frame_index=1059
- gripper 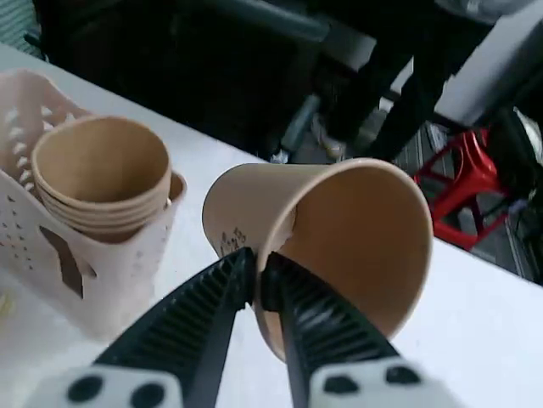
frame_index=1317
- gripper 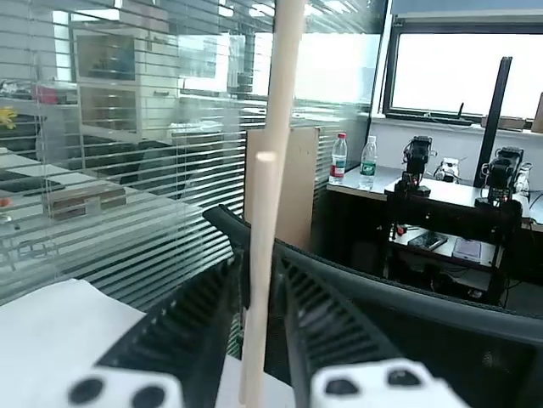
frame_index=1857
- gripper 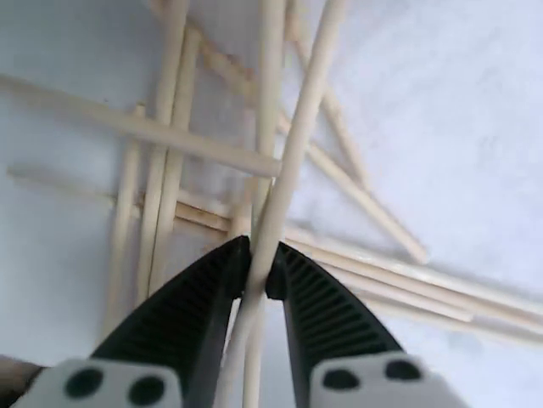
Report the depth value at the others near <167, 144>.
5.6 in
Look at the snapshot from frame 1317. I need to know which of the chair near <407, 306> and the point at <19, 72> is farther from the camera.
the point at <19, 72>
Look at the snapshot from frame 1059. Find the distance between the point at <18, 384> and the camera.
11.3 in
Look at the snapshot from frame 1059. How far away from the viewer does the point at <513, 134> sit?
54.6 in
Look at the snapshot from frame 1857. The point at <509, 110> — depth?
5.1 in
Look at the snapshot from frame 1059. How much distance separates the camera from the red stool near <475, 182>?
55.4 in
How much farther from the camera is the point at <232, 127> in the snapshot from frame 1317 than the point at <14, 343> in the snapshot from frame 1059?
29.6 in
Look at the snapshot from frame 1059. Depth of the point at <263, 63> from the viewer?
19.4 in
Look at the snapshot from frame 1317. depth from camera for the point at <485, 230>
46.0 in
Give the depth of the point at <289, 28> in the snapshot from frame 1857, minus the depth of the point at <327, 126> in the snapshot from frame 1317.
-53.9 in
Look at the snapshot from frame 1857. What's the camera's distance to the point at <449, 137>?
5.3 in
